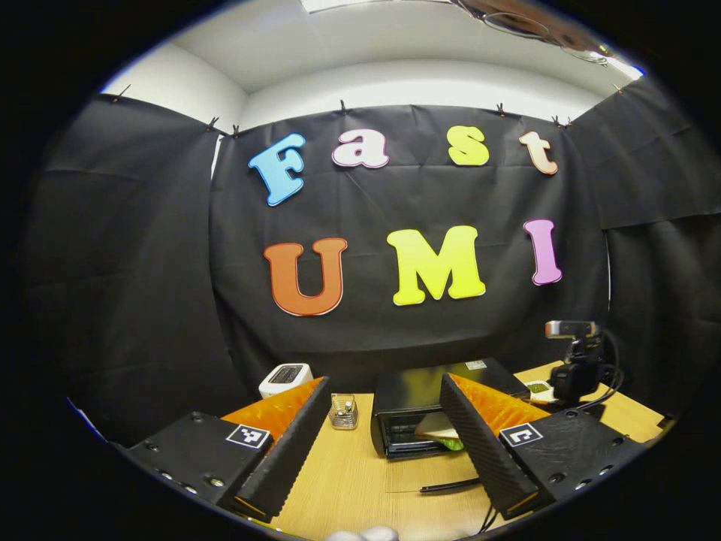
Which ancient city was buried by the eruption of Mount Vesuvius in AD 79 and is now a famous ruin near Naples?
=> Pompeii
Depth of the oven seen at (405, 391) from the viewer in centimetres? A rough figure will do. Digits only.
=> 42
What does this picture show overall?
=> A fisheye view shows a two-jawed gripper over a wooden table with a black box-shaped appliance and other items, in front of a dark curtain decorated with colourful letters.
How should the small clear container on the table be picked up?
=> Gently, by its sides, keeping it upright
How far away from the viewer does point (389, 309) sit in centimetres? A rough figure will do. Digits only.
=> 75
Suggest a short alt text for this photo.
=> Gripper facing a tabletop and lettered curtain
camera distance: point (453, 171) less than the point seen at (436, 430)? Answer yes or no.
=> No.
